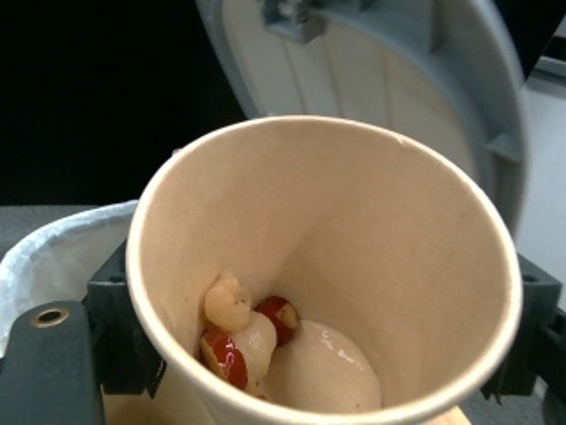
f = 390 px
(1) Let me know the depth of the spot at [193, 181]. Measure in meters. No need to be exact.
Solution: That's 0.09 m.
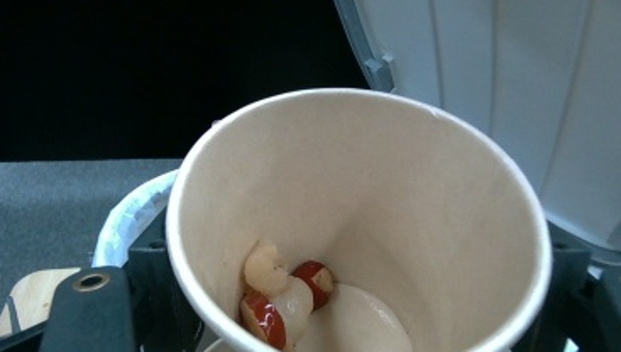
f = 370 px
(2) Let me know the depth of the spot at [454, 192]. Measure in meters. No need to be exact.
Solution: That's 0.09 m.
